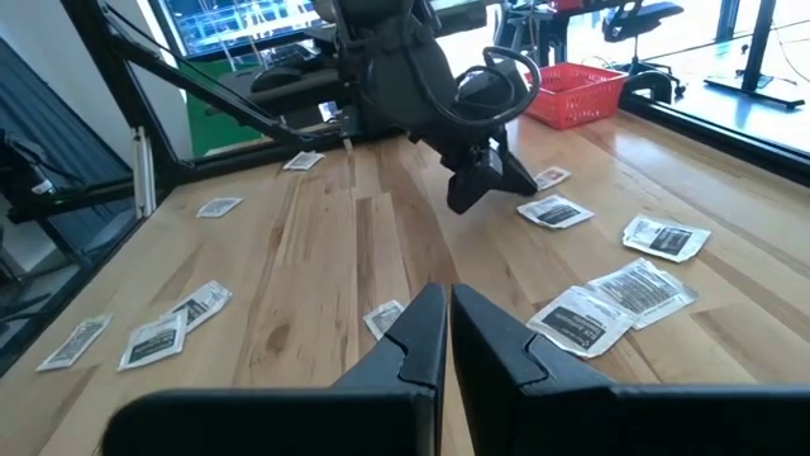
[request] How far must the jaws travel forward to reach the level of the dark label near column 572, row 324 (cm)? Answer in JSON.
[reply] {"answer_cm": 14.1}
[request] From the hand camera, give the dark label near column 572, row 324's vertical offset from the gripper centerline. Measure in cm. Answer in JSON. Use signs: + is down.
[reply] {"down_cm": 10.2}
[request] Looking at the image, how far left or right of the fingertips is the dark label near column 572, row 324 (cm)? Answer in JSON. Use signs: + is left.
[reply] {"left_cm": -9.7}
